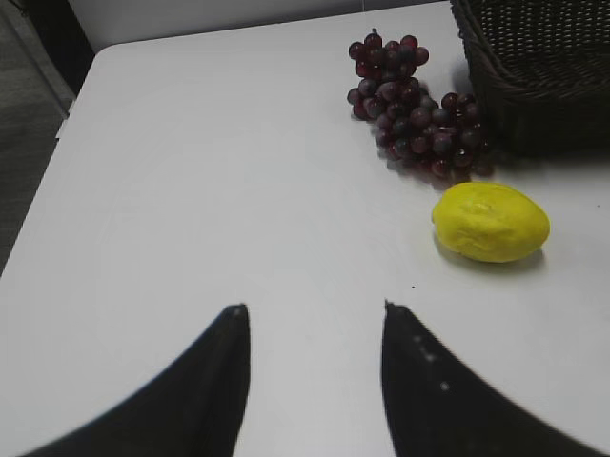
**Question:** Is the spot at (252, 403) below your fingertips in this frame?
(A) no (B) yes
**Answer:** B

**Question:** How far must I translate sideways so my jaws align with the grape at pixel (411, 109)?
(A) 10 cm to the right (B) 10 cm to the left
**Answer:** A

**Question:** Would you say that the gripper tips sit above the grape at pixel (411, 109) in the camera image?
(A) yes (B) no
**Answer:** B

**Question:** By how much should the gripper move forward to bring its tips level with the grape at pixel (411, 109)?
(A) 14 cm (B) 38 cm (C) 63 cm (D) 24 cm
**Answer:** B

